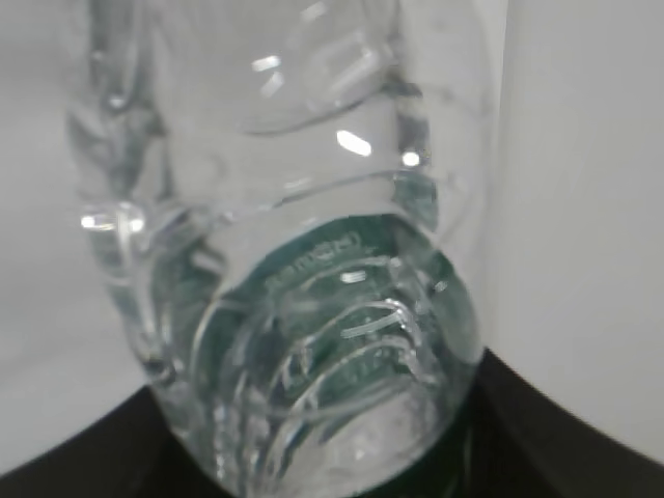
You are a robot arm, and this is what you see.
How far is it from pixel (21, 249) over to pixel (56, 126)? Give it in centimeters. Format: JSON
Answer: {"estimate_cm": 6}
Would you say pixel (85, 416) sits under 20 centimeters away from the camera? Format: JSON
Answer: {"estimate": false}
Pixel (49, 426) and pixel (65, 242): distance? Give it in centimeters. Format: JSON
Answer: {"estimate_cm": 9}
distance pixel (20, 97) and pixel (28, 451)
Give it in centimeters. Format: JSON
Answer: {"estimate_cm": 16}
